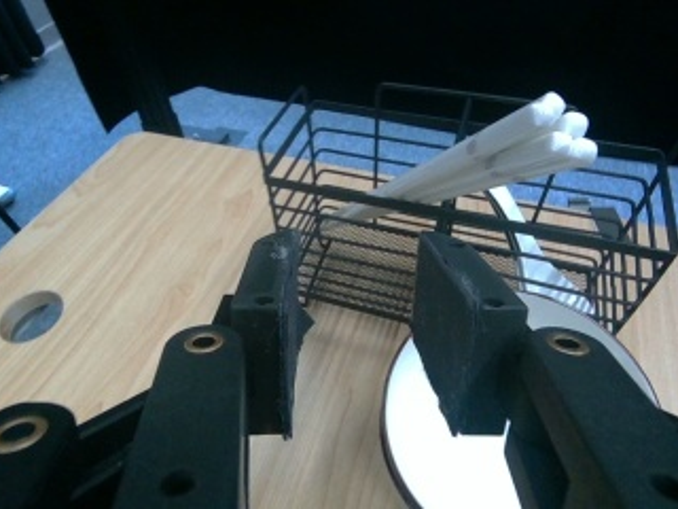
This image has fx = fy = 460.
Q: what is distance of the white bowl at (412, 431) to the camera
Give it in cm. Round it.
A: Roughly 20 cm from the viewpoint.
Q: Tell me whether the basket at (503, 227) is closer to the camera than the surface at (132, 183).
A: yes
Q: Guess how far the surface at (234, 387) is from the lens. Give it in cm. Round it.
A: Looks like 6 cm.
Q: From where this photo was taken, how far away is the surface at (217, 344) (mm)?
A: It's roughly 70 mm from the lens.
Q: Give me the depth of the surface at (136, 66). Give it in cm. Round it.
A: 127 cm or so.
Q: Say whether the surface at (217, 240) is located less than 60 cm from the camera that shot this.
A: yes
